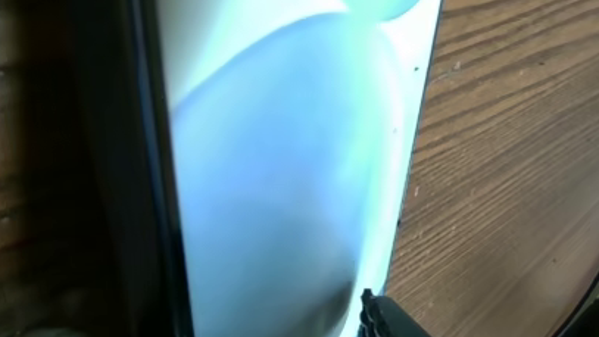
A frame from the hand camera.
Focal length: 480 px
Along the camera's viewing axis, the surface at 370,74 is 85 millimeters out.
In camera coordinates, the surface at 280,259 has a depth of 91 millimeters.
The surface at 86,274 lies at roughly 78 millimeters from the camera.
